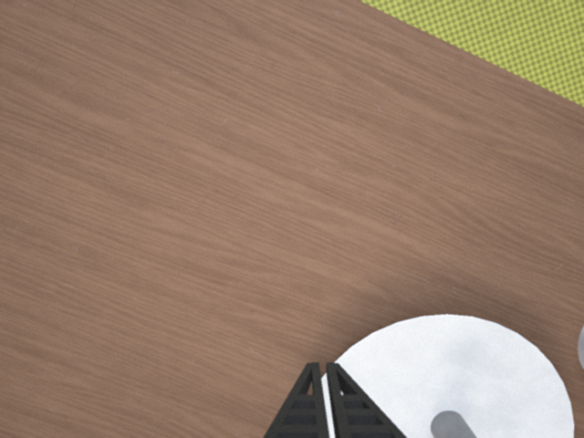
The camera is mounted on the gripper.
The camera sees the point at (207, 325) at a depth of 32.7 centimeters.
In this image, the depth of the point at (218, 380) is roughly 33.5 centimeters.
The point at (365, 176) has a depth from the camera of 31.2 centimeters.
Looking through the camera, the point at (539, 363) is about 31.8 centimeters away.
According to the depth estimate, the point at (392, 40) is 29.7 centimeters from the camera.
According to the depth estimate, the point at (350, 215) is 31.7 centimeters from the camera.
